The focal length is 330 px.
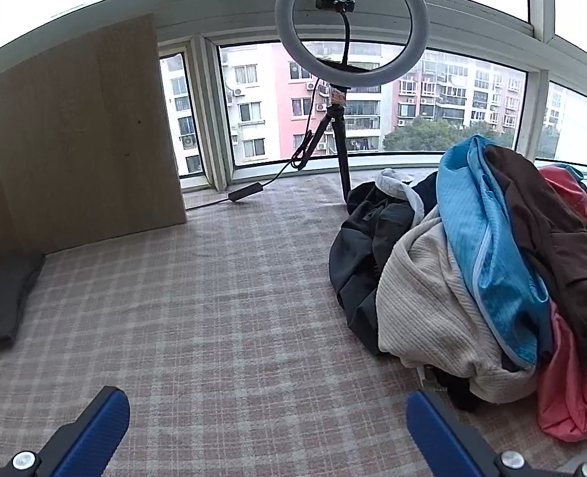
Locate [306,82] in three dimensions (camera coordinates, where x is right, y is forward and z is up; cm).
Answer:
(3.4, 68.6, 34.9)

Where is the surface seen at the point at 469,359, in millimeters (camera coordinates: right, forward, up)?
(164, 261, -102)

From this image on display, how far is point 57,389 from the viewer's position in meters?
0.312

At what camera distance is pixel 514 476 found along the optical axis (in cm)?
5.1

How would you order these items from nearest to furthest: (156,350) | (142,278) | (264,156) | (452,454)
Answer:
(452,454) → (156,350) → (142,278) → (264,156)

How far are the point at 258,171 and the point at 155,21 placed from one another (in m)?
0.405

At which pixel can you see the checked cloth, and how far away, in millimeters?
(243, 321), 407 millimeters

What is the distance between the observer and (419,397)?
9.5cm

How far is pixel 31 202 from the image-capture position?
523 millimetres

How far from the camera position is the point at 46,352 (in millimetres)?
362

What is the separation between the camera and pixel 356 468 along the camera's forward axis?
0.250 m

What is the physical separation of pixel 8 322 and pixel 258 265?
0.422m

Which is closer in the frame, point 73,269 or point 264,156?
point 73,269

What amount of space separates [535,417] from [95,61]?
841 millimetres

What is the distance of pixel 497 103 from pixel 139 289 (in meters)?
0.991

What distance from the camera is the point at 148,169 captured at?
564mm

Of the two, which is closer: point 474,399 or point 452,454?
point 452,454

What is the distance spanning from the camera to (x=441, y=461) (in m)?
0.073
